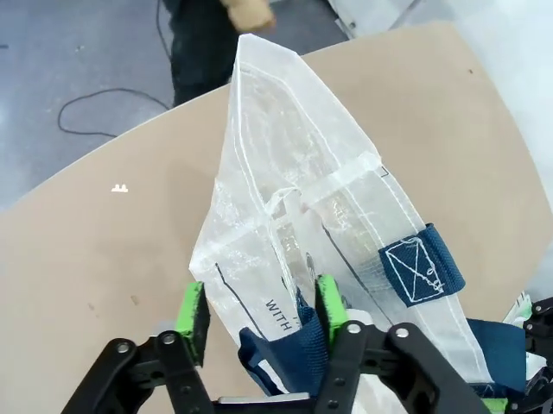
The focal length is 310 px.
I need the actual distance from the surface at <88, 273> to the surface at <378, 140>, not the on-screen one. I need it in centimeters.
44 cm
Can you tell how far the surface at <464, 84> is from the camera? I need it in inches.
21 in
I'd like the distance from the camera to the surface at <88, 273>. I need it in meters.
0.33 m
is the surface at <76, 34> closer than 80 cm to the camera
no
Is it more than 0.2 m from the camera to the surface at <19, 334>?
yes
